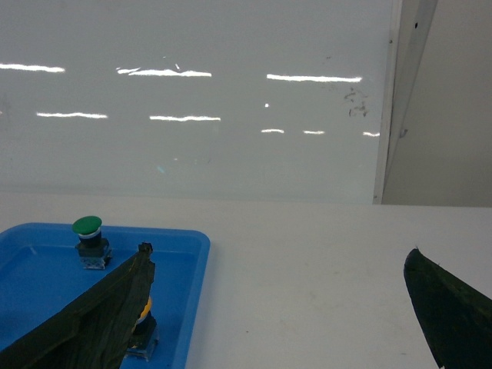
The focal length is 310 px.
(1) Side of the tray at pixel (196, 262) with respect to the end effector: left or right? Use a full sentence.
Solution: The tray at pixel (196, 262) lies to the gripper's left.
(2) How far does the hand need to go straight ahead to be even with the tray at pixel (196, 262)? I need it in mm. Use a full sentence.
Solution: Projected onto the approach axis, the distance from the fingertips to the tray at pixel (196, 262) comes to 253mm.
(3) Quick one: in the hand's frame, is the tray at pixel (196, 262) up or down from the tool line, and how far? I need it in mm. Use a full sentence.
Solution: The vertical component of the tray at pixel (196, 262)'s offset from the gripper axis, in the wrist image, is 237mm down.
